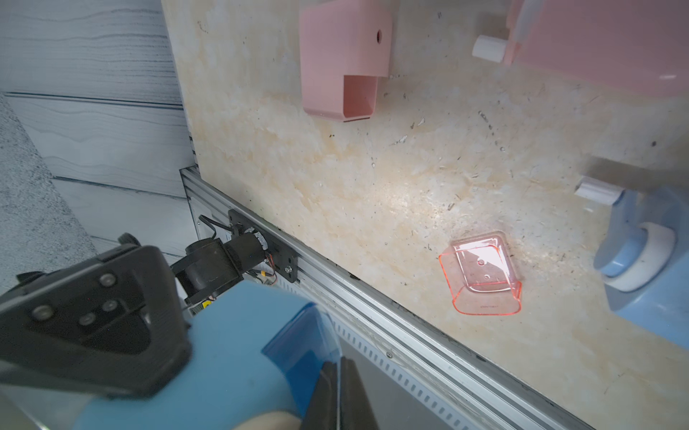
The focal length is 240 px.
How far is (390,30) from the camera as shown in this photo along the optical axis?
0.200 meters

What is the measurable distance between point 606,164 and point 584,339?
0.464ft

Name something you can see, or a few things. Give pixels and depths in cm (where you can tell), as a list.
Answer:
- sharpener [230,353]: 8.2 cm
- clear blue tray [298,346]

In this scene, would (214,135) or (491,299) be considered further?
(214,135)

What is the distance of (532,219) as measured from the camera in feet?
0.648

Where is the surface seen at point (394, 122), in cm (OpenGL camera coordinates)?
(5.4, 9.7, -23.5)

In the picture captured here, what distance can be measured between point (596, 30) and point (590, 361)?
246 mm

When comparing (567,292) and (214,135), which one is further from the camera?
(214,135)

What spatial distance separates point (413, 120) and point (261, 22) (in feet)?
0.724

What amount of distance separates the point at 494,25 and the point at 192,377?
251 mm

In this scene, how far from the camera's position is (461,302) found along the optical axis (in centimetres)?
26.8

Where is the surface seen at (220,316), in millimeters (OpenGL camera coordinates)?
(-47, -32, -95)

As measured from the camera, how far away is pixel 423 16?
0.190m

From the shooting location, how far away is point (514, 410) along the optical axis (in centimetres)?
27.4

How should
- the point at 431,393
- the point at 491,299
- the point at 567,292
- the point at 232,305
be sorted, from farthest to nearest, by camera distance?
the point at 431,393, the point at 491,299, the point at 567,292, the point at 232,305

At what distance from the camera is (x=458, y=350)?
29.5 centimetres

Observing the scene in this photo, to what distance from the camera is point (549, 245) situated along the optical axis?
0.646 ft

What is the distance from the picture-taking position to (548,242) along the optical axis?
197mm
